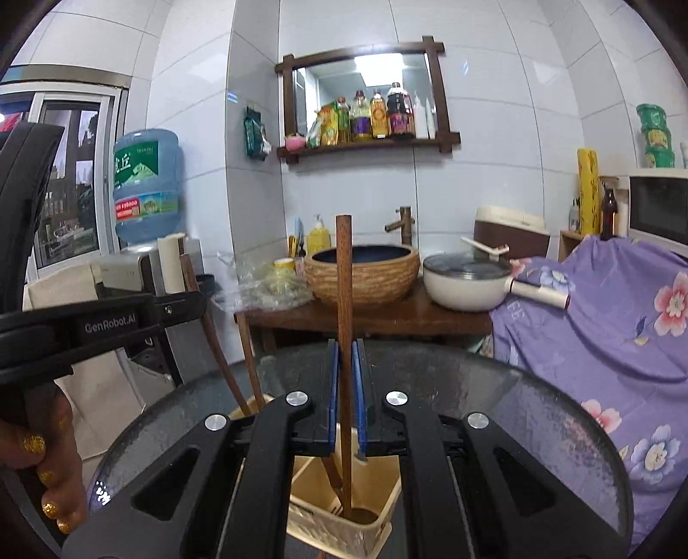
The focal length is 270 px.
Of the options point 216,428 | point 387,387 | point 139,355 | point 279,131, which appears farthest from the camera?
point 279,131

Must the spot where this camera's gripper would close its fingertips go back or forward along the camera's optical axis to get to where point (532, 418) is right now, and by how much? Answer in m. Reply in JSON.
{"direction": "forward", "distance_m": 0.159}

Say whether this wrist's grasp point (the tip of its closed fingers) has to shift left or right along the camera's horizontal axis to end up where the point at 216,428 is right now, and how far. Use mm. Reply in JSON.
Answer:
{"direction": "left", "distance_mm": 38}

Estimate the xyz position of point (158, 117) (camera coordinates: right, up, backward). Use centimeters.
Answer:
(-79.2, 68.1, -76.5)

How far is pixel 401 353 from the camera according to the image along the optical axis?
0.545m

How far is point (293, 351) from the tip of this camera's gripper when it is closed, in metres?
0.485

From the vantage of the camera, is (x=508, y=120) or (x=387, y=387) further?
(x=508, y=120)

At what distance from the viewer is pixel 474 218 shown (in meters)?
0.984

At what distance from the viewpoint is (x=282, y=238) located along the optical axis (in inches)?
45.63

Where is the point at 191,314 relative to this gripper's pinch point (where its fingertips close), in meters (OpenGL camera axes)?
(-0.094, 0.013, -0.013)

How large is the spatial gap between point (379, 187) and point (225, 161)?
2.014 feet

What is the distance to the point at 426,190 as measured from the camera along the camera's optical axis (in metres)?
1.004

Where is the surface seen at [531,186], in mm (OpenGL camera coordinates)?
(804, 387, -877)

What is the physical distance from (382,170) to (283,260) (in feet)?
1.840

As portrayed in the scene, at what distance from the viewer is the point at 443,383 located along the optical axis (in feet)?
1.399

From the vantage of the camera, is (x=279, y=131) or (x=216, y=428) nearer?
(x=216, y=428)

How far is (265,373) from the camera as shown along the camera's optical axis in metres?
0.498

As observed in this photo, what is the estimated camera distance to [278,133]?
1067 millimetres

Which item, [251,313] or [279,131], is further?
[279,131]

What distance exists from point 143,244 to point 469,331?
3.383 feet

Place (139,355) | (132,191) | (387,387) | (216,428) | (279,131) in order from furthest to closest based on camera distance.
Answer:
(279,131)
(139,355)
(132,191)
(387,387)
(216,428)

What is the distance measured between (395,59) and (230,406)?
1.349m

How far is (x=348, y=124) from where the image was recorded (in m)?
0.939

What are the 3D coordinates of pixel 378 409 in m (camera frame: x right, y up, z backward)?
(0.011, -0.042, -0.077)

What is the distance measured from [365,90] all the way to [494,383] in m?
1.153

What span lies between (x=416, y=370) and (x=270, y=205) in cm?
87.7

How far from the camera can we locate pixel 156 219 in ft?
2.256
